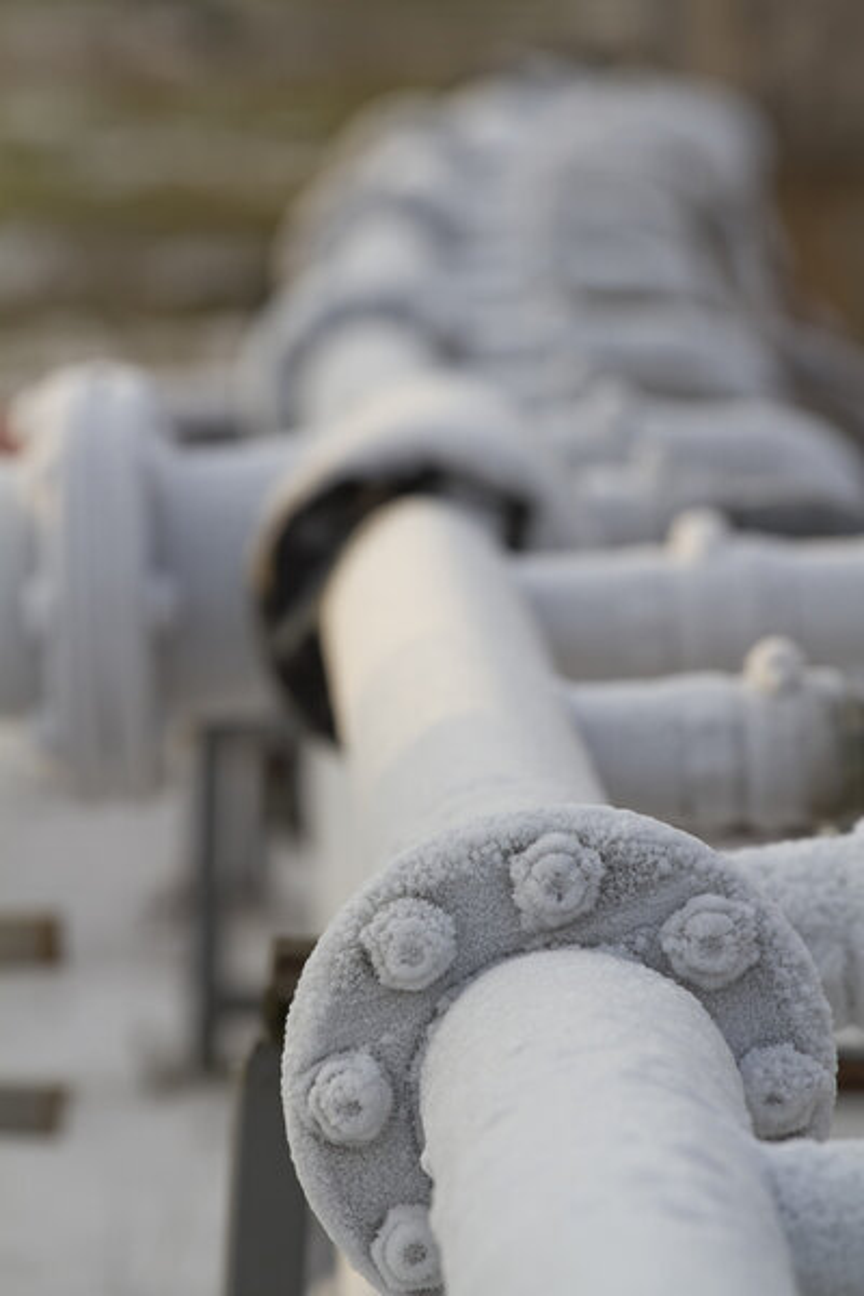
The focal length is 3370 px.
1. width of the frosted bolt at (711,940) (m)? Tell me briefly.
Measured across, the frosted bolt at (711,940) comes to 0.04 metres.
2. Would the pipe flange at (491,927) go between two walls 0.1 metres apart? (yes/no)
no
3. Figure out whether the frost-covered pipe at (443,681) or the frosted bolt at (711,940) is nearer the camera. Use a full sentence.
For the frosted bolt at (711,940) versus the frost-covered pipe at (443,681), closer to the camera is the frosted bolt.
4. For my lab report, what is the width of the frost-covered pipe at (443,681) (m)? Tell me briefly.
The width of the frost-covered pipe at (443,681) is 0.12 metres.
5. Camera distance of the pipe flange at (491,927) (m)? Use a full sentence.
The camera depth at the pipe flange at (491,927) is 1.48 metres.
